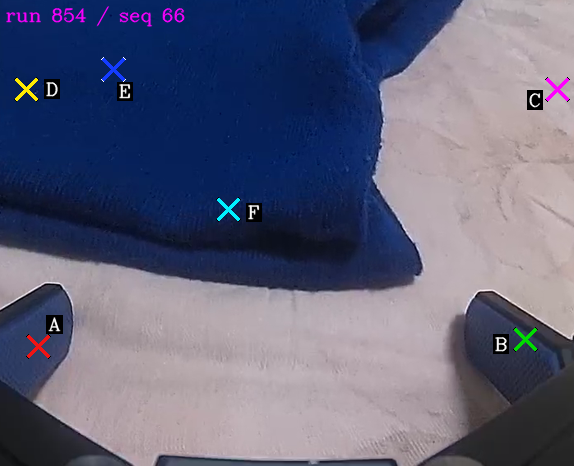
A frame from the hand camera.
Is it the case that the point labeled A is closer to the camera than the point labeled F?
Yes.
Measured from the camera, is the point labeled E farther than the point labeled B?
Yes.
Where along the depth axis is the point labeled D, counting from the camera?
0.173 m.
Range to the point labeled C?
0.232 m.
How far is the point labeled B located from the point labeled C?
0.162 m.
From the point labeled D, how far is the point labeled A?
0.092 m.
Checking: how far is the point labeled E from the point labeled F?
0.066 m.
